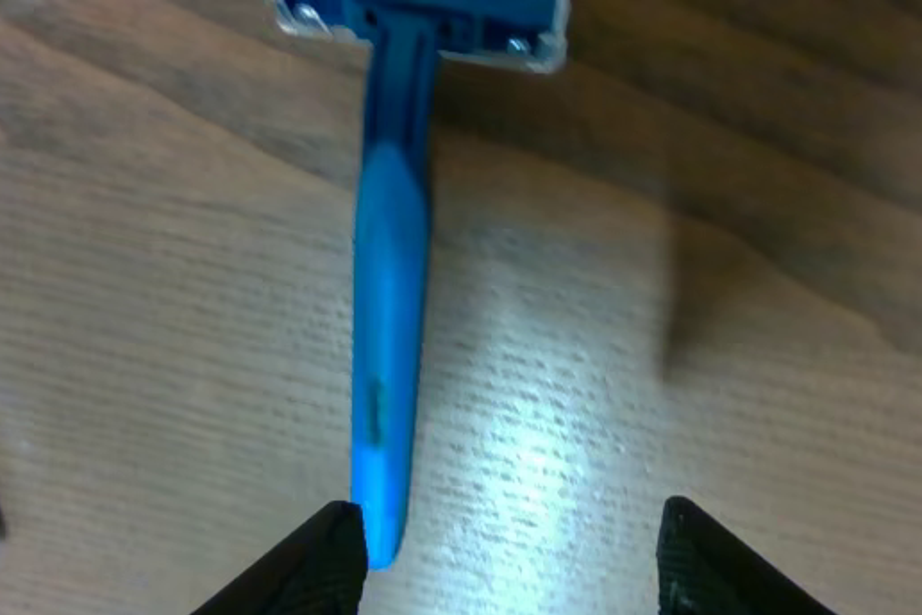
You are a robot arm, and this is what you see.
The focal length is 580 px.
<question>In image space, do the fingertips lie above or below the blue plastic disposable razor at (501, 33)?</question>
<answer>In the picture, the fingertips are below the blue plastic disposable razor at (501, 33).</answer>
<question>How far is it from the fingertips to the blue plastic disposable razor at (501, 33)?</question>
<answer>The gap is 76 mm.</answer>
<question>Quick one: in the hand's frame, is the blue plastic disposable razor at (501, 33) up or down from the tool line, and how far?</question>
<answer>Move the gripper 73 mm up.</answer>
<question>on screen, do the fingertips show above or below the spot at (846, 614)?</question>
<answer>In the photo, the fingertips are above the spot at (846, 614).</answer>
